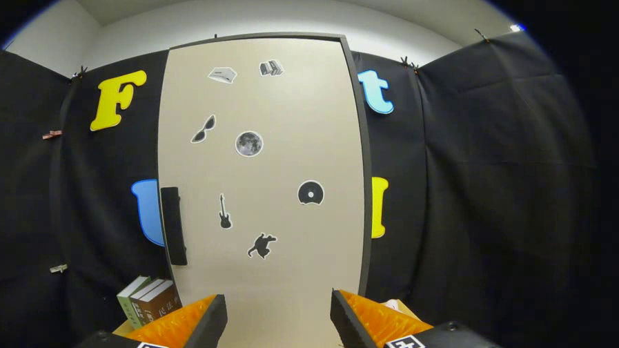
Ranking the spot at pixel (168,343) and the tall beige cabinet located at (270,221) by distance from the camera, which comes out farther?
The tall beige cabinet located at (270,221).
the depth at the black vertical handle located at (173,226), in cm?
Around 29.5 cm.
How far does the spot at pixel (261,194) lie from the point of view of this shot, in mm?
Around 337 mm.
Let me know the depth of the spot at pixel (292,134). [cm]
Around 35.6 cm.
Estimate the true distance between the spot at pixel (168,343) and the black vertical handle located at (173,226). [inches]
Around 11.0 in.
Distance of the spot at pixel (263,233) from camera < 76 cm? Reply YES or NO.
YES.
